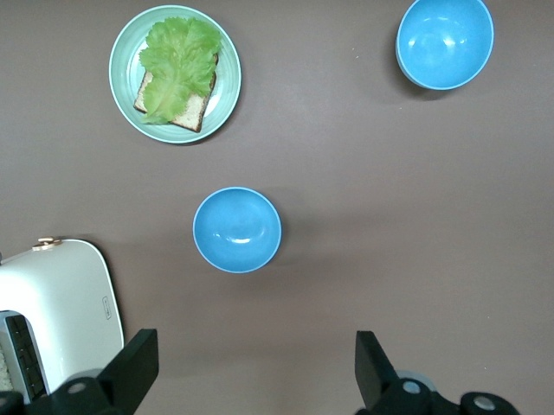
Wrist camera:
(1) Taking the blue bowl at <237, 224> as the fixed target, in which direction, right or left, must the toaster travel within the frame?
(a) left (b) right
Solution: b
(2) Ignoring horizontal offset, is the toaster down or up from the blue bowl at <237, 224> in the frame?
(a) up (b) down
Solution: b
